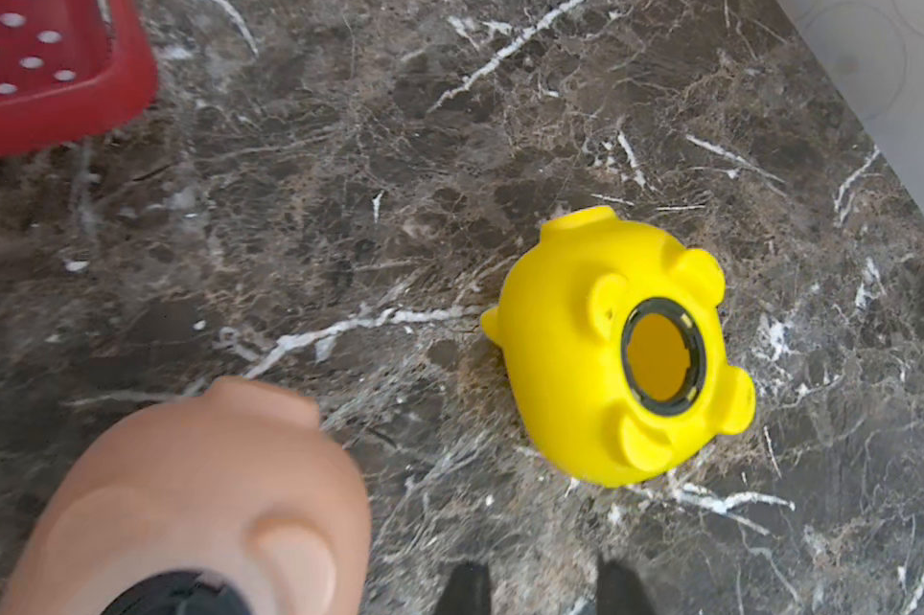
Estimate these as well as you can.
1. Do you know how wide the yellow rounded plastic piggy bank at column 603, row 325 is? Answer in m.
Roughly 0.100 meters.
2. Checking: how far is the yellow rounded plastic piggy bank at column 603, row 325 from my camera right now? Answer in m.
Roughly 0.249 meters.
